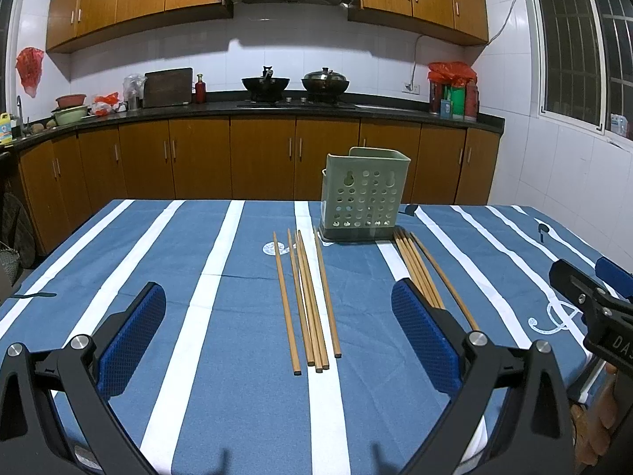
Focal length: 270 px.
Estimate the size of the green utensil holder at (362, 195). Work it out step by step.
Actual size ≈ 16.0 cm
Opposite edges: (360, 240), (368, 147)
Size in pixels = sqrt((368 - 360)^2 + (240 - 147)^2) = 93 px
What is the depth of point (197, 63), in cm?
190.2
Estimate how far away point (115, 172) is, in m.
1.642
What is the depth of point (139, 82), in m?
1.851
